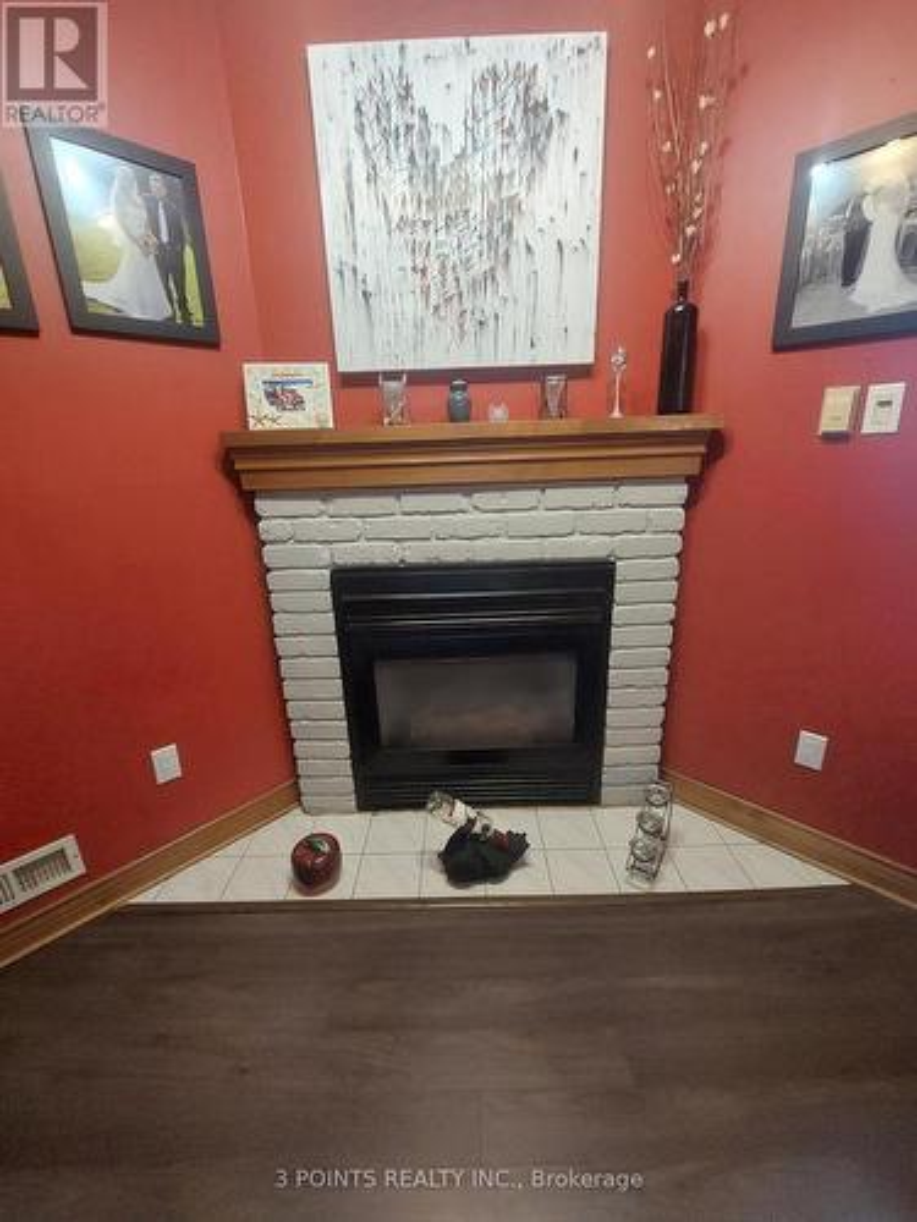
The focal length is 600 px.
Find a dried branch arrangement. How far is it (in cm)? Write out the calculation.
Pixel: (688, 133)
Edge pixels: (678, 279), (707, 18)
Size in the image = sqrt((707 - 678)**2 + (279 - 18)**2) = 263 px
Physical size ~ 66.1 cm
Distance from the camera = focal length * physical size / size in the image = 600 * 66.1 / 263 = 150.8 cm
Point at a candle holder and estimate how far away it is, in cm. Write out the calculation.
Pixel: (651, 832)
Edge pixels: (641, 878), (661, 780)
Size in the image = sqrt((661 - 641)**2 + (878 - 780)**2) = 100 px
Physical size ~ 28.1 cm
Distance from the camera = focal length * physical size / size in the image = 600 * 28.1 / 100 = 168.6 cm
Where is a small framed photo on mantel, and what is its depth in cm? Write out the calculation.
Pixel: (287, 394)
Edge pixels: (245, 389), (331, 404)
Size in the image = sqrt((331 - 245)**2 + (404 - 389)**2) = 87 px
Physical size ~ 23.6 cm
Distance from the camera = focal length * physical size / size in the image = 600 * 23.6 / 87 = 162.8 cm
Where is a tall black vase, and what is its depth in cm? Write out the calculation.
Pixel: (678, 355)
Edge pixels: (673, 414), (683, 282)
Size in the image = sqrt((683 - 673)**2 + (414 - 282)**2) = 132 px
Physical size ~ 34.7 cm
Distance from the camera = focal length * physical size / size in the image = 600 * 34.7 / 132 = 157.7 cm
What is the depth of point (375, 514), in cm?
170.7
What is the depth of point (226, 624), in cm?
177.4
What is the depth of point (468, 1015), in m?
1.38
